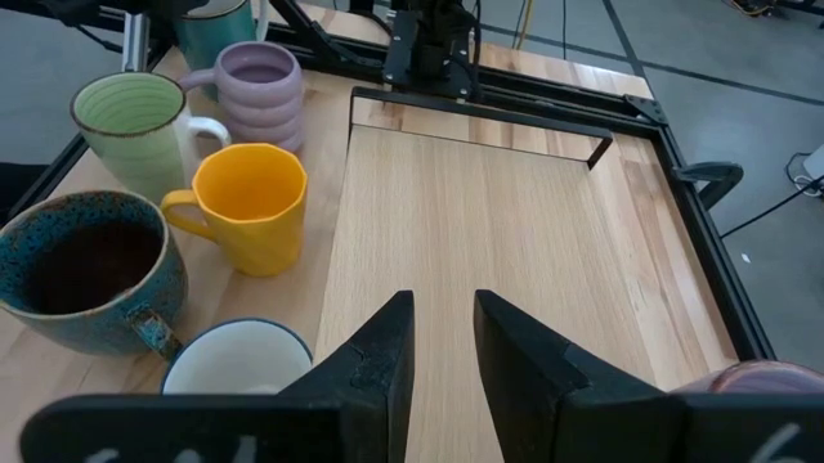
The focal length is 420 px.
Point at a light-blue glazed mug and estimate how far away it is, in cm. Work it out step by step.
Pixel: (121, 327)
Edge pixels: (87, 353), (99, 190)
Apparent size = √((99 − 87)² + (353 − 190)²) = 163 px
Real size ≈ 11.2 cm
Distance from the camera = focal length × real size / apparent size = 420 × 11.2 / 163 = 28.9 cm
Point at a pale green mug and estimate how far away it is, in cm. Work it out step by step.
Pixel: (135, 121)
Edge pixels: (107, 169), (180, 88)
Apparent size = √((180 − 107)² + (169 − 88)²) = 109 px
Real size ≈ 9.6 cm
Distance from the camera = focal length × real size / apparent size = 420 × 9.6 / 109 = 37.0 cm
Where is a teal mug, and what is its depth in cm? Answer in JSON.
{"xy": [215, 26], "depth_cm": 43.0}
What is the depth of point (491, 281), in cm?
26.4
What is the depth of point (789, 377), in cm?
13.8
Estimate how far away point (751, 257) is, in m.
1.773
